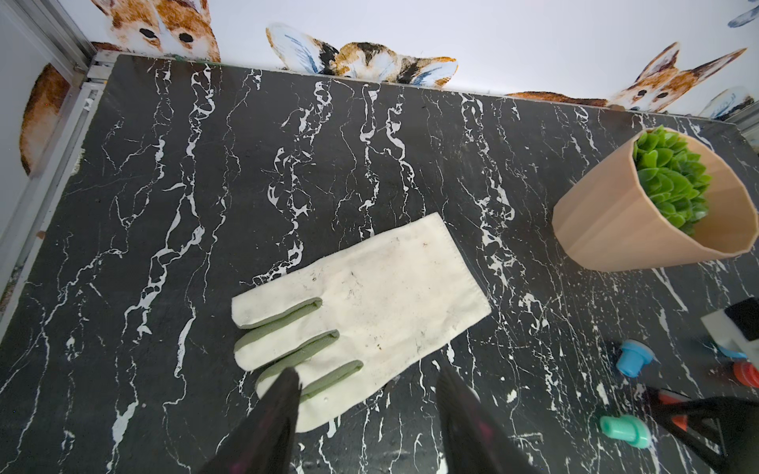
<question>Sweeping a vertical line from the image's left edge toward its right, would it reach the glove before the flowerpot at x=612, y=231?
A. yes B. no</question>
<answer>A.</answer>
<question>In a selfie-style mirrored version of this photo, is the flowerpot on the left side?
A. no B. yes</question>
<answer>B.</answer>
